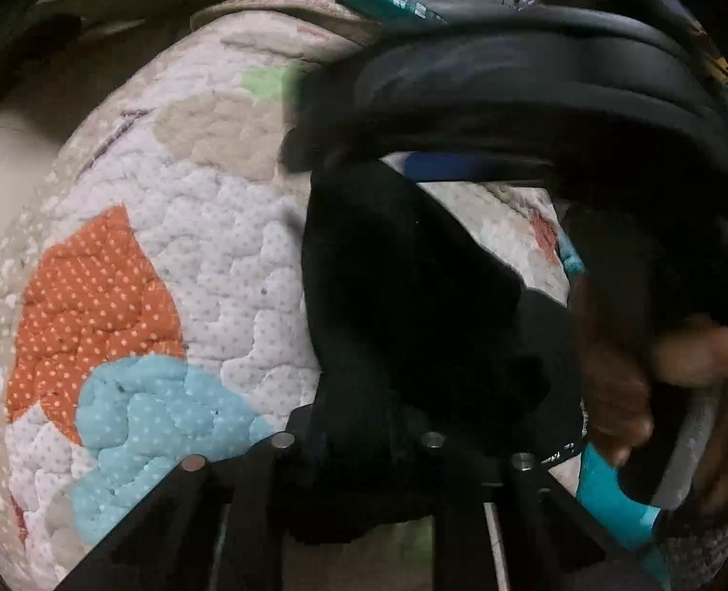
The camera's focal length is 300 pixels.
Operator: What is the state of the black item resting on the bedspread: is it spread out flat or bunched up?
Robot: The black item is bunched up.
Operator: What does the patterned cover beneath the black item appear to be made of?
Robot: Quilted fabric
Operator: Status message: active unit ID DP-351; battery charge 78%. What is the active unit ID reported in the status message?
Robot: DP-351
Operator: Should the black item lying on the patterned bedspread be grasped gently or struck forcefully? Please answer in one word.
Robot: Gently
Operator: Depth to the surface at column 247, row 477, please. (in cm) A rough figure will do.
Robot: ~6 centimeters
